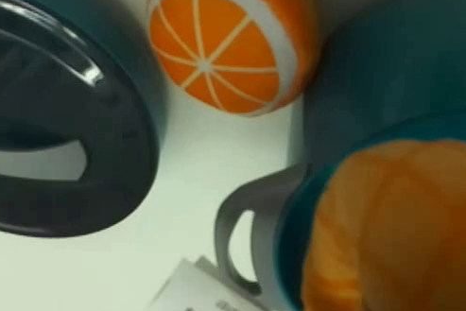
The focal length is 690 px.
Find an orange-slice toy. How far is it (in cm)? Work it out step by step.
Position in the image: (227, 23)
Endpoints: (153, 47), (313, 4)
Span in pixels = √((313 - 153)² + (47 - 4)²) = 166 px
True span ≈ 5.0 cm
Distance from the camera = focal length · true span / span in pixels = 690 · 5.0 / 166 = 20.8 cm
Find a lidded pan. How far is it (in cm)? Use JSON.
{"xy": [0, 98], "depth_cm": 23.1}
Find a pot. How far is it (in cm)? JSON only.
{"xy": [464, 60], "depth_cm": 18.8}
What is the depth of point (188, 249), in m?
0.327
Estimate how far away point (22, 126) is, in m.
0.237
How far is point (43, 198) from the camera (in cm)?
26.1
